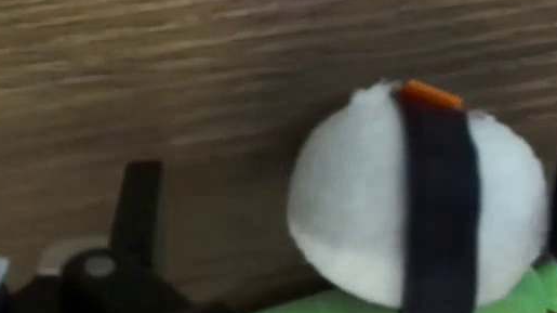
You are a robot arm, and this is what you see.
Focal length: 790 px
The orange nub near [416, 91] would fall on which page of a book spread, left or right, if the image is printed mirrored?
A) right B) left
Answer:
B
Which border of the frame, right or left, lies nearest the orange nub near [416, 91]?
A) left B) right
Answer:
B
Seen through the front of a slide of this image, which side holds the small plush toy near [416, 185], left or right?
A) left B) right
Answer:
B
